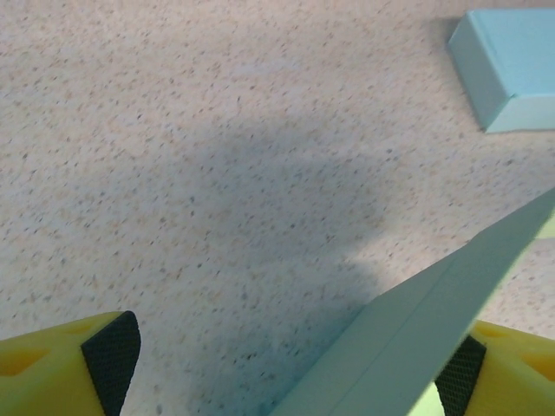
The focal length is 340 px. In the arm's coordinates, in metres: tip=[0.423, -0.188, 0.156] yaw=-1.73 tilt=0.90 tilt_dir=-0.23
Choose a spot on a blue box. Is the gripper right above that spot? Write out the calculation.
Blue box: at (506, 64)
Going straight down, the gripper lands at: (261, 348)
Gap right in the picture: about 0.198 m
Gap up in the picture: about 0.222 m
Picture right, in the arm's axes = (cos(yaw), sin(yaw)) = (cos(-1.73), sin(-1.73)) = (-0.159, -0.987)
Picture up, in the arm's axes = (-sin(yaw), cos(yaw)) = (0.987, -0.159)
Move = gap right * picture right + gap up * picture up = 0.198 * (-0.159, -0.987) + 0.222 * (0.987, -0.159) = (0.188, -0.231) m
New position = tip + move = (0.423, -0.188) + (0.188, -0.231) = (0.611, -0.419) m
Length of the move = sqrt(0.188^2 + (-0.231)^2) = 0.298 m
Lined up (within 0.02 m)? 0.298 >= 0.02, so no
